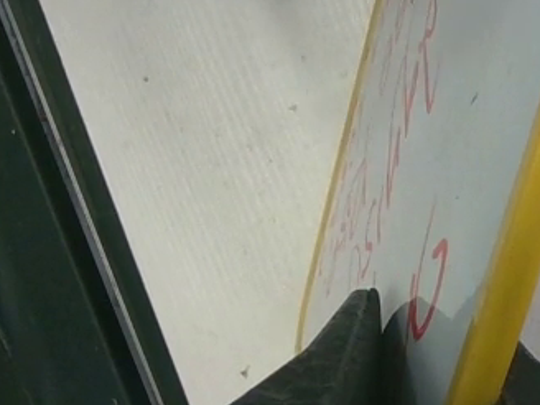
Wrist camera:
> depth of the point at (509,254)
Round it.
around 0.08 m
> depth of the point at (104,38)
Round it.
around 0.35 m
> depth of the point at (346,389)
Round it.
around 0.10 m
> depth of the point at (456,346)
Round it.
around 0.09 m
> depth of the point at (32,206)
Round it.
around 0.39 m
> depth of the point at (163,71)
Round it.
around 0.33 m
